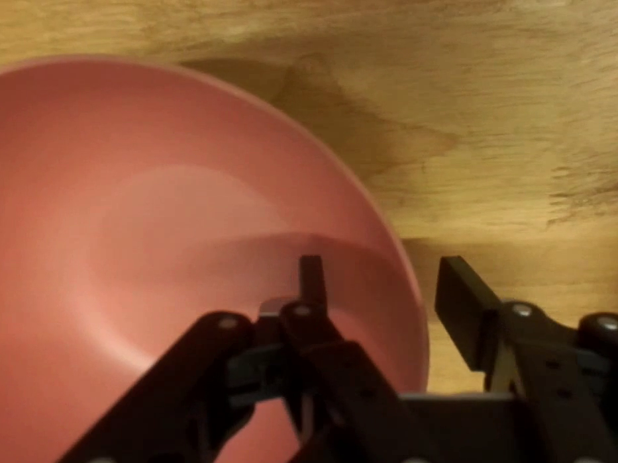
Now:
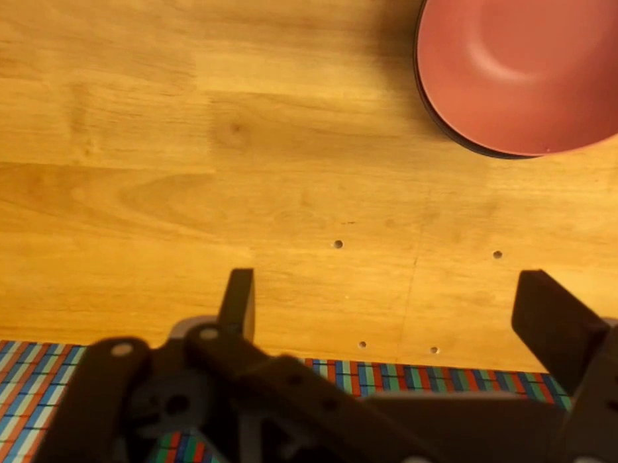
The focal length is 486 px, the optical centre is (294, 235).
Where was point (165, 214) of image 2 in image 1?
out of view
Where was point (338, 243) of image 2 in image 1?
out of view
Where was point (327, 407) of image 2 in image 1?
on the gripper
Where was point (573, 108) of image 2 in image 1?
out of view
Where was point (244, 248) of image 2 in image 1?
out of view
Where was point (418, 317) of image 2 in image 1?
out of view
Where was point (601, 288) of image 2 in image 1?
out of view
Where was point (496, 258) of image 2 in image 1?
out of view
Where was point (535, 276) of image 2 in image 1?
on the gripper
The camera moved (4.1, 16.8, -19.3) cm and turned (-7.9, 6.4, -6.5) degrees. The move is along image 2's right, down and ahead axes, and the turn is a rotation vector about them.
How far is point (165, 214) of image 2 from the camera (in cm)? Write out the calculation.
In image 1: out of view, so can't triangulate
Estimated depth ≈ 48.3 cm
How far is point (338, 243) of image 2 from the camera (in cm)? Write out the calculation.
In image 1: out of view, so can't triangulate
Estimated depth ≈ 49.3 cm
